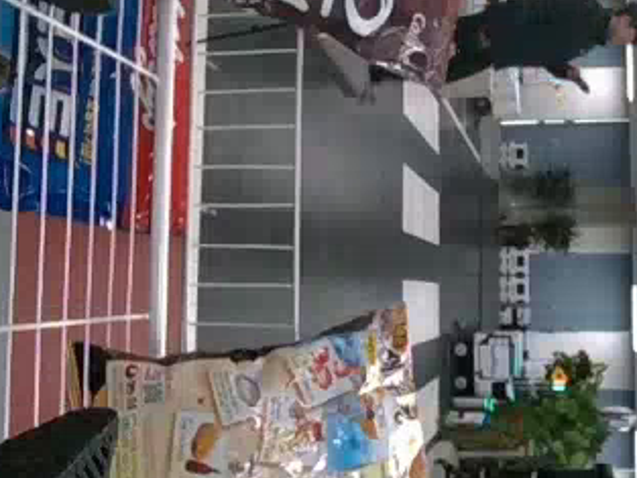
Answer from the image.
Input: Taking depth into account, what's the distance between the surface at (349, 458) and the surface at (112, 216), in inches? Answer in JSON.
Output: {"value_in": 8.7}
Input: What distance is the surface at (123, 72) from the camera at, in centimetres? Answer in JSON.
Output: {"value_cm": 54.6}
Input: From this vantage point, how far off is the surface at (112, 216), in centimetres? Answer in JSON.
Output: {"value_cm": 54.9}
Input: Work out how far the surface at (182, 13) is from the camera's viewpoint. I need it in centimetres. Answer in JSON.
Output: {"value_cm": 58.8}
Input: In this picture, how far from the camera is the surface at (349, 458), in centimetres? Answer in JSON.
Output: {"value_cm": 48.1}
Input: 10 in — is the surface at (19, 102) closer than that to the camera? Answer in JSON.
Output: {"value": false}
